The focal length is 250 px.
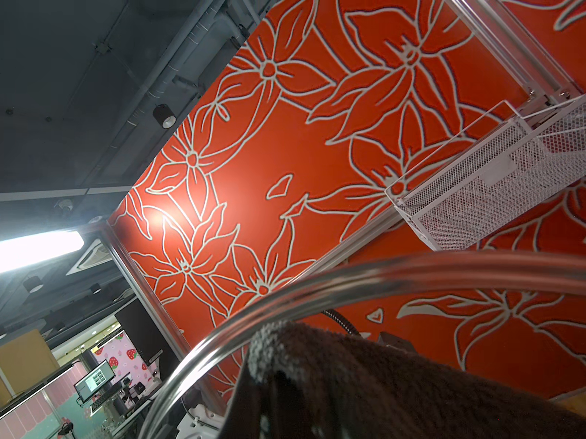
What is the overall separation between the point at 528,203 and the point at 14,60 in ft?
10.36

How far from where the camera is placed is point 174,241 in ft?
2.31

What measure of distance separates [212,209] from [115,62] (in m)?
2.62

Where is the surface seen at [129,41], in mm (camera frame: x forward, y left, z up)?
(2227, 1622, 1640)

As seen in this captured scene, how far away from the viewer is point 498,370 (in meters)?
0.59

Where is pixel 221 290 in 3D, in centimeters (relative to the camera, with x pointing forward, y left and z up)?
(69.8, 21.0, -19.1)

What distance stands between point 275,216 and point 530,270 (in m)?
0.57

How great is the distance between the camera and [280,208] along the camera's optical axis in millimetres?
628

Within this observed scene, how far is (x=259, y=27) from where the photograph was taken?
1.866 feet

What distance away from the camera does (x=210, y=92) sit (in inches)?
24.11

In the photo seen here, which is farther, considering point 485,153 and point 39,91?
point 39,91

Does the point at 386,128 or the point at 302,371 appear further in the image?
the point at 386,128

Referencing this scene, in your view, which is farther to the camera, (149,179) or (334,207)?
(149,179)

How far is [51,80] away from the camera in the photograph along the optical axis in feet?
6.61

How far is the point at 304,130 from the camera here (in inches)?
23.10

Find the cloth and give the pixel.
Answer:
(379,381)

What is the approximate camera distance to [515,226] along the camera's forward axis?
0.55 m

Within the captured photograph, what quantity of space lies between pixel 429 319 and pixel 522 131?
1.275 ft
